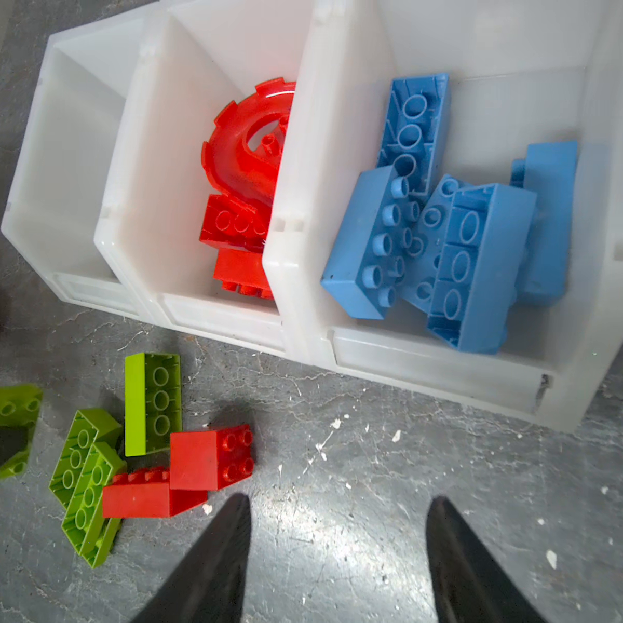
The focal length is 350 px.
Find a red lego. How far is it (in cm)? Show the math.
Location: (210, 455)
Opposite edges: (170, 464), (250, 455)
Apparent span = sqrt((250 - 170)^2 + (464 - 455)^2) = 81 px
Actual span: about 4.7 cm
Depth = focal length * actual span / apparent span = 350 * 4.7 / 81 = 20.3 cm
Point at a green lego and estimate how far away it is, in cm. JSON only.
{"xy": [151, 370], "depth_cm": 24.4}
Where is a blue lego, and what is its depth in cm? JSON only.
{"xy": [366, 267], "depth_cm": 15.0}
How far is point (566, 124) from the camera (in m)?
0.179
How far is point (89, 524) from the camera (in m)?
0.248
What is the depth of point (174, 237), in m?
0.223
